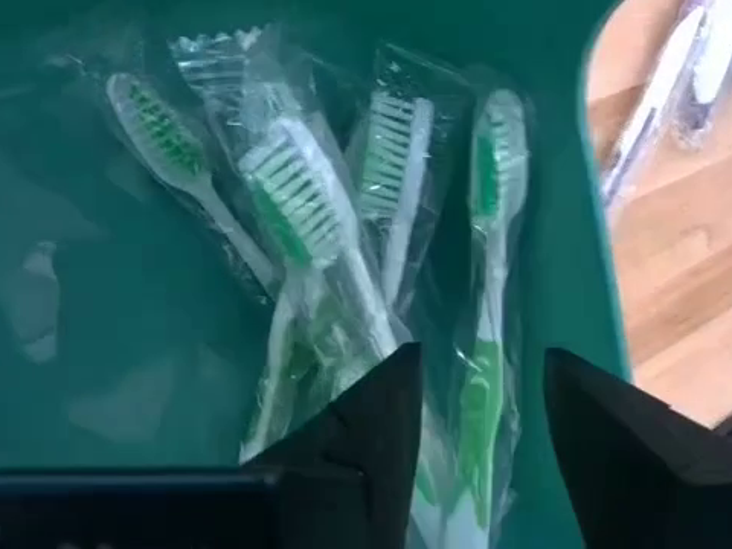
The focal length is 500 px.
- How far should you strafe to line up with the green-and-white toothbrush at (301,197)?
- 0.038 m to the left
